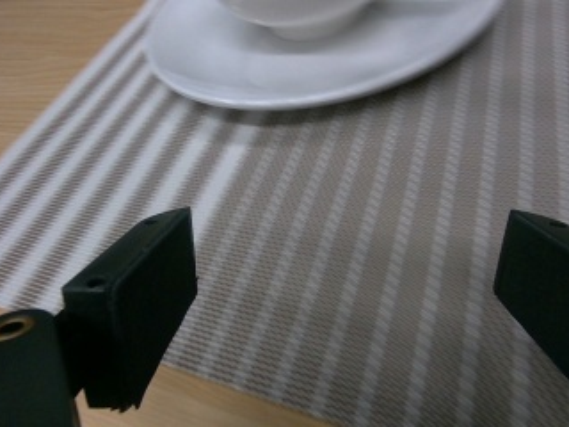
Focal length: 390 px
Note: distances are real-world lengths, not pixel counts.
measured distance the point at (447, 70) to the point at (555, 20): 5.9 centimeters.
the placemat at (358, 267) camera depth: 12.9 centimeters.
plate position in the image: (304, 61)
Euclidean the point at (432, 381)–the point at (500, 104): 11.5 centimeters.
